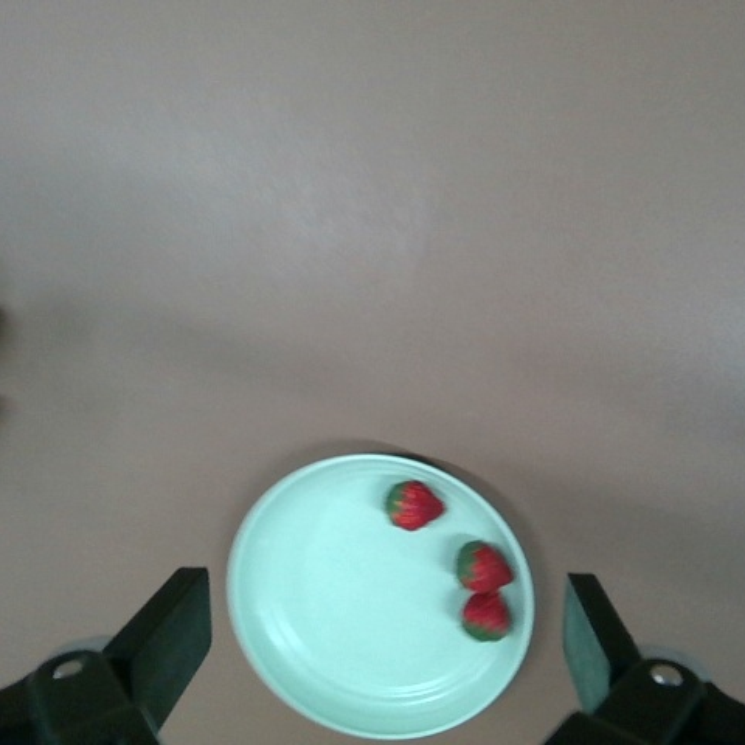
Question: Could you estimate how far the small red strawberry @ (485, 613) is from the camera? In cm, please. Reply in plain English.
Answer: The small red strawberry @ (485, 613) appears at a camera distance of 37.6 centimeters.

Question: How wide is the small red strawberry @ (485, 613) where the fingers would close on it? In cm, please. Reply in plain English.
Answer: The physical width of the small red strawberry @ (485, 613) comes out to 2.9 centimeters.

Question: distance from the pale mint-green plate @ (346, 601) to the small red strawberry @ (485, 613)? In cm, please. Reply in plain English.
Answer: distance from the pale mint-green plate @ (346, 601) to the small red strawberry @ (485, 613) is roughly 9.9 centimeters

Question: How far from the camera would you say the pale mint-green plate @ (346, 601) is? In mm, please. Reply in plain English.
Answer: Looking through the camera, the pale mint-green plate @ (346, 601) is about 414 millimeters away.

